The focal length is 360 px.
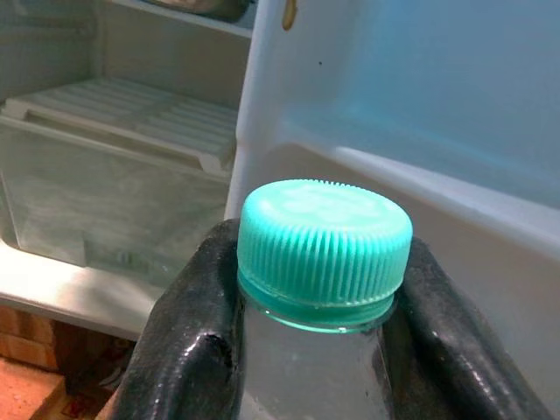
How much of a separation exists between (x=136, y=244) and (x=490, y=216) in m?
0.51

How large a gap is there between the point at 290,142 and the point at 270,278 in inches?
5.65

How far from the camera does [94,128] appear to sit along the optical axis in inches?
18.13

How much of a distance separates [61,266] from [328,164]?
54.1 cm

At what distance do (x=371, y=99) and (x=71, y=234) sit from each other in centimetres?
51.8

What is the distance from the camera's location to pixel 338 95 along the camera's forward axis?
213 mm

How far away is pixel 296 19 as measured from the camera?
0.17 meters

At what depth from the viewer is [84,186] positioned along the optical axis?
1.659ft

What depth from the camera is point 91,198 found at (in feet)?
1.68

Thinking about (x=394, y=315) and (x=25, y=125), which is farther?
(x=25, y=125)

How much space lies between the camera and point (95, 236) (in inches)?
21.56

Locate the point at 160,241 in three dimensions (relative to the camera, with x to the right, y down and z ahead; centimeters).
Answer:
(-17.8, 5.3, 53.5)

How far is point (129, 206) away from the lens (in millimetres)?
511

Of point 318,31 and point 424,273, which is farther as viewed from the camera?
point 318,31

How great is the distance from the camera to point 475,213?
151 mm

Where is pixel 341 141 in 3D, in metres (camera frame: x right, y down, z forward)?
(0.035, -0.036, 0.190)
